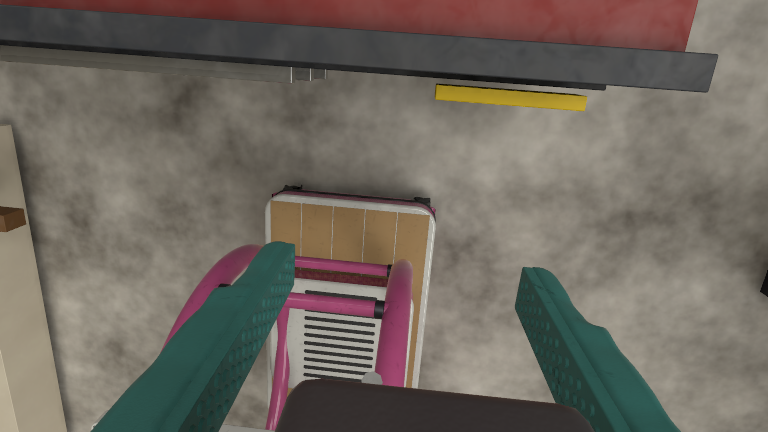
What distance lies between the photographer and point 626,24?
51.4 cm

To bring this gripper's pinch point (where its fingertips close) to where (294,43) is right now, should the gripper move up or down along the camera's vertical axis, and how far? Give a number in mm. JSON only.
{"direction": "up", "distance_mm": 218}

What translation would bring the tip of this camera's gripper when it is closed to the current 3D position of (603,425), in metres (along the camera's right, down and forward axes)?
(0.037, 0.021, -0.072)

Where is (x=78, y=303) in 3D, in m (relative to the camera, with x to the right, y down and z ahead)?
(-1.141, 0.327, 1.724)

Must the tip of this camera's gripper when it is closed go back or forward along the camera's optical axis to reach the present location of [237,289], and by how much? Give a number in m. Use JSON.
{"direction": "back", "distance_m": 0.039}

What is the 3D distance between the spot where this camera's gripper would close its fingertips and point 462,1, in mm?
450

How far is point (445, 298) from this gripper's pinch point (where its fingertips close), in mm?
1449

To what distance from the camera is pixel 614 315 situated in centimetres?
154.0

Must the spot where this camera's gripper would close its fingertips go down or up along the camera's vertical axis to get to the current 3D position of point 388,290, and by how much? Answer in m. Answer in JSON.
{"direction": "down", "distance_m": 0.115}

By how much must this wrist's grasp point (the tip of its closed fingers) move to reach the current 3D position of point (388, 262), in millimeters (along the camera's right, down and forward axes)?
(5, 114, 1181)

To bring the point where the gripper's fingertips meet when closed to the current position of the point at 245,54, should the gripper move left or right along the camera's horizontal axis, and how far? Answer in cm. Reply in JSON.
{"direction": "left", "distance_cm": 16.8}

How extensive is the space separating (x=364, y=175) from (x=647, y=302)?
101.7 cm

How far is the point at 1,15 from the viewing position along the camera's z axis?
0.545 m

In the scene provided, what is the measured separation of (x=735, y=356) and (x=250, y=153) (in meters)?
1.743

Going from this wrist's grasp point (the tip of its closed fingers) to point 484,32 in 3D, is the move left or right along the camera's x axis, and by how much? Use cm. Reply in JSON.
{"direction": "right", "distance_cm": 10.7}

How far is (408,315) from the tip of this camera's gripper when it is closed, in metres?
0.643

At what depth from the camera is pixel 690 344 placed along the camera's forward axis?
1.548m

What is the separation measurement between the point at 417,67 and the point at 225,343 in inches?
18.28

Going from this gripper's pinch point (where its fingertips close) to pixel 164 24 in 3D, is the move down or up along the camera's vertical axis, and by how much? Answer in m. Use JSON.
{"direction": "up", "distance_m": 0.242}

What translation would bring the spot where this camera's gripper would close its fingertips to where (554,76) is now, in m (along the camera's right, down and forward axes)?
(0.180, -0.176, 0.342)
